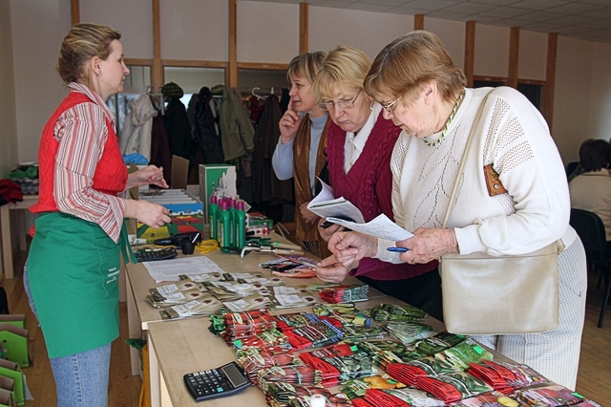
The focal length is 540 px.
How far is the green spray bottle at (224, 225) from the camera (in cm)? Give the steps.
Edges: (224, 198), (224, 252)
Real size: about 26.2 cm
Size in pixels = 252 - 198 = 54 px
Depth = focal length * real size / size in pixels = 540 * 26.2 / 54 = 262.0 cm
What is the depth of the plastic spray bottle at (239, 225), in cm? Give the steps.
Edges: (240, 200), (239, 250)
Real size: about 24.0 cm
Size in pixels = sqrt((240 - 239)^2 + (250 - 200)^2) = 50 px
Depth = focal length * real size / size in pixels = 540 * 24.0 / 50 = 259.2 cm
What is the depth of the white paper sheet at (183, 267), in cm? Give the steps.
Edges: (148, 273), (217, 264)
Real size: about 29.1 cm
Size in pixels = sqrt((217 - 148)^2 + (273 - 264)^2) = 70 px
Depth = focal length * real size / size in pixels = 540 * 29.1 / 70 = 224.5 cm
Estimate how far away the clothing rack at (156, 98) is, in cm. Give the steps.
Edges: (147, 85), (163, 115)
Real size: about 41.6 cm
Size in pixels = sqrt((163 - 147)^2 + (115 - 85)^2) = 34 px
Depth = focal length * real size / size in pixels = 540 * 41.6 / 34 = 660.7 cm
